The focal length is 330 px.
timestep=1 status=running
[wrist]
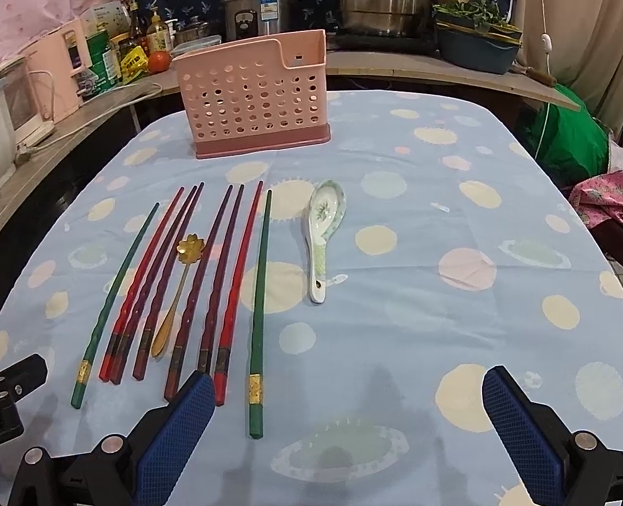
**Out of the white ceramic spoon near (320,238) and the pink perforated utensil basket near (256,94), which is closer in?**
the white ceramic spoon

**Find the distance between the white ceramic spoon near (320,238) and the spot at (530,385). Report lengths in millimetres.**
197 millimeters

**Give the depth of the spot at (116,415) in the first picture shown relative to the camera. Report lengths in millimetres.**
180 millimeters

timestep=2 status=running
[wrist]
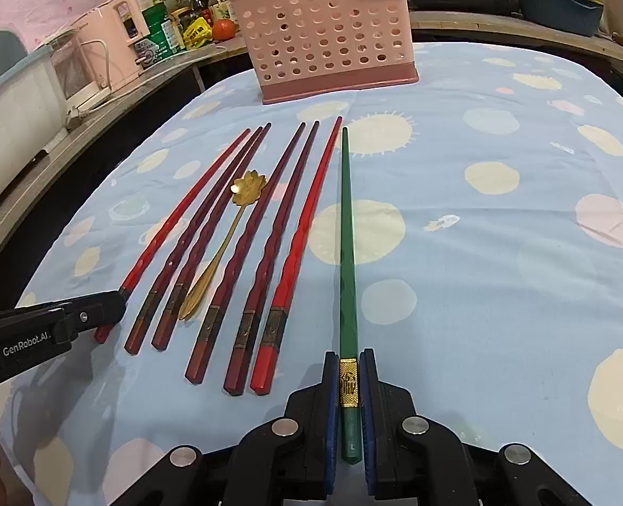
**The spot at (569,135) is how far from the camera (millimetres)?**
192 millimeters

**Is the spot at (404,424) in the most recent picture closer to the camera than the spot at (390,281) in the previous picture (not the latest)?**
yes

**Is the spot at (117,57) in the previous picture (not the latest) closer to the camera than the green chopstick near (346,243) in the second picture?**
no

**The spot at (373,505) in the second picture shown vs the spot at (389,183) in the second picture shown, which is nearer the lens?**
the spot at (373,505) in the second picture shown

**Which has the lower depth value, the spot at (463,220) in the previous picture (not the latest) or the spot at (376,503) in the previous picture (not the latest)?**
the spot at (376,503) in the previous picture (not the latest)

